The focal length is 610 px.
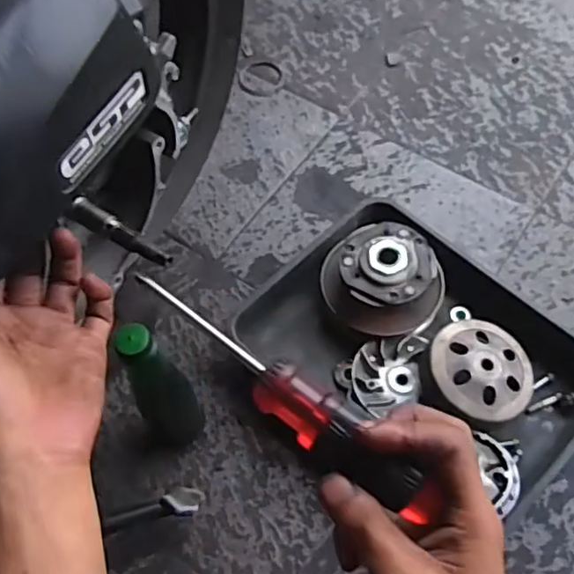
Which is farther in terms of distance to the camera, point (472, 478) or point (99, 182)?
point (99, 182)

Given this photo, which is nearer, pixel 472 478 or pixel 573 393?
pixel 472 478

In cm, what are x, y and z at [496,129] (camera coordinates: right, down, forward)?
(28.6, -21.1, 86.0)

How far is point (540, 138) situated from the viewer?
2.791ft

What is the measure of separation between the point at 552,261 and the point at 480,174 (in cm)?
15.3

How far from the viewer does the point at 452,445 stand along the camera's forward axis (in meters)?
0.265

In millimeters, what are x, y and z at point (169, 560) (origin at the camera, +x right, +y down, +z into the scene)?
(-118, 275, 581)

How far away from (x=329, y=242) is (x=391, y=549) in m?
0.496

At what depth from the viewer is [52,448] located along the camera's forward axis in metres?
0.274

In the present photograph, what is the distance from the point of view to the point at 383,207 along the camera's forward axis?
743 millimetres

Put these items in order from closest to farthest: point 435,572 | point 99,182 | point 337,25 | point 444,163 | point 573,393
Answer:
point 435,572 < point 99,182 < point 573,393 < point 444,163 < point 337,25

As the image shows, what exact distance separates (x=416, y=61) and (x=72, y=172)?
0.762 metres

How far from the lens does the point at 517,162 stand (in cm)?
83.2

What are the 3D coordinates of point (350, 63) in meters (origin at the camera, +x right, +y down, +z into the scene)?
(0.092, -0.325, 0.929)

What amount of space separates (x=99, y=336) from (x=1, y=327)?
0.052m

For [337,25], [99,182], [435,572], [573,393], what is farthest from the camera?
[337,25]

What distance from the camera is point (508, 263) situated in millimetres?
749

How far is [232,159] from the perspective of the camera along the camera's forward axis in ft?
2.756

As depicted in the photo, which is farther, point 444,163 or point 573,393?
point 444,163

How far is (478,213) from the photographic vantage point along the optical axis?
0.789 meters

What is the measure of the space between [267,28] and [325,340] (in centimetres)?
53.5

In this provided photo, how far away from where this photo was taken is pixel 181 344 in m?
0.698

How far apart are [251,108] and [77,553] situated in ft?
2.366
